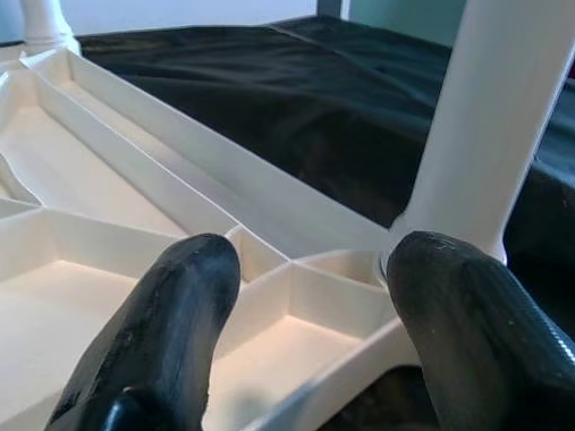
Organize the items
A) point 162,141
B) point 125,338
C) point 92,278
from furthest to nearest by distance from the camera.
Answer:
1. point 162,141
2. point 92,278
3. point 125,338

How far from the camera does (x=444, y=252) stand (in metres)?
0.08

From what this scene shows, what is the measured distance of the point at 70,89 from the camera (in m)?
0.39

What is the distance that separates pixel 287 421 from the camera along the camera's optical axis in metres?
0.13

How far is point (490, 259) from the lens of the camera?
0.08 m

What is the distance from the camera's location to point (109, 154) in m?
0.27

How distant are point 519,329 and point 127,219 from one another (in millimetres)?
200

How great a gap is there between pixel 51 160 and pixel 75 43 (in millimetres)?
202

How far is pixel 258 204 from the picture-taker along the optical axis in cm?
23.5

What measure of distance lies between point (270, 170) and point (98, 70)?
223mm

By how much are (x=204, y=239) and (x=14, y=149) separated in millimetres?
255

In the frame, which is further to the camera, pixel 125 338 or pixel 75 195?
pixel 75 195

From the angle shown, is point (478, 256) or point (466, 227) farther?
point (466, 227)

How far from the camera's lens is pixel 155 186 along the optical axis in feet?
0.79

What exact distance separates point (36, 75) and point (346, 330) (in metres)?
0.32

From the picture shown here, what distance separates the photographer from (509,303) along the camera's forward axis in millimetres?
67

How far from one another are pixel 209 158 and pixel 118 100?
0.13 m

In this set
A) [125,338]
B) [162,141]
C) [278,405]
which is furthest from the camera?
[162,141]

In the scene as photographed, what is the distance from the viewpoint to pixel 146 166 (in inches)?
9.59

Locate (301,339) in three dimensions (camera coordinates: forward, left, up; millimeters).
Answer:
(172, -5, -47)

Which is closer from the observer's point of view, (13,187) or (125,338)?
(125,338)

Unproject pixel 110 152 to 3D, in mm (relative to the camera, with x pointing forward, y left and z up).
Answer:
(272, 105, 37)

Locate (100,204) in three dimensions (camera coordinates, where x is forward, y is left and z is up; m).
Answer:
(0.236, 0.097, 0.005)
